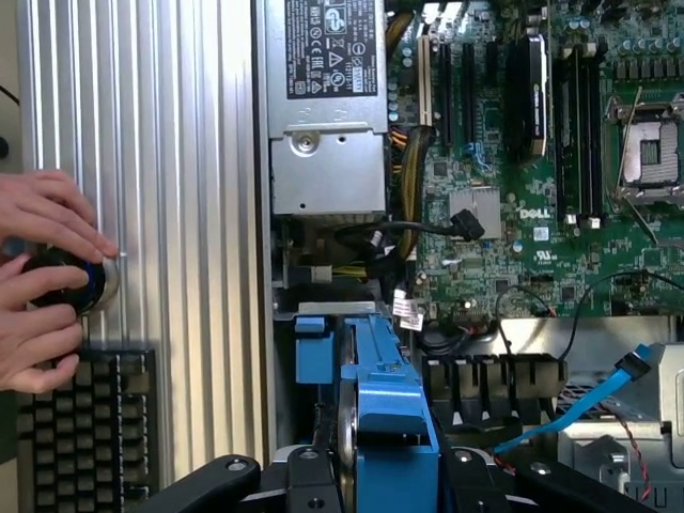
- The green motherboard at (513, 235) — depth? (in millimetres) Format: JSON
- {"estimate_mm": 376}
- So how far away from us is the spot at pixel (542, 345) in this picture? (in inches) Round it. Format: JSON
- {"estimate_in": 15}
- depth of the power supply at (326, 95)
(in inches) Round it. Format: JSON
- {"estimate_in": 9}
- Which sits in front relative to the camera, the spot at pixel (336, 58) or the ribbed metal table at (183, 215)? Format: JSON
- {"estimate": "spot at pixel (336, 58)"}
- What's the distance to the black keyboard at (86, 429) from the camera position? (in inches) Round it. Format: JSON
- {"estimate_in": 15}
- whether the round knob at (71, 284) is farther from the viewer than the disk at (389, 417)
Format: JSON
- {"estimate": true}
